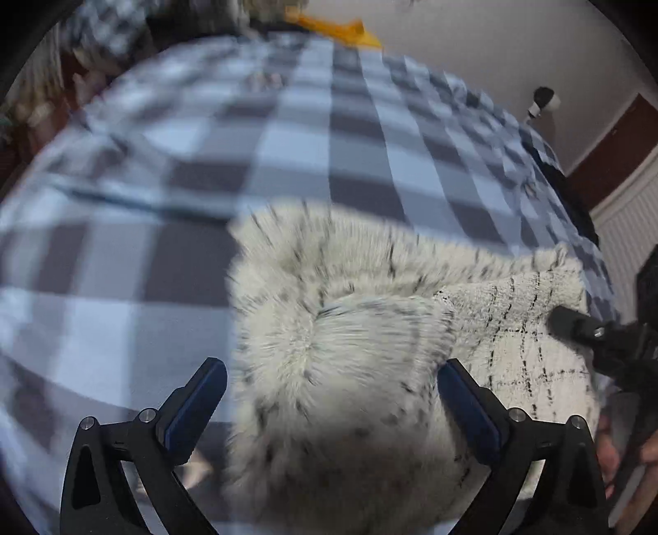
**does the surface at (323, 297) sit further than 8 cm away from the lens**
Yes.

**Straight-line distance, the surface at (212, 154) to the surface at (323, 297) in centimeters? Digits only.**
20

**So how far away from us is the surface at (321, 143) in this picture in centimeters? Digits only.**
27

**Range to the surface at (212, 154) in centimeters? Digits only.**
22

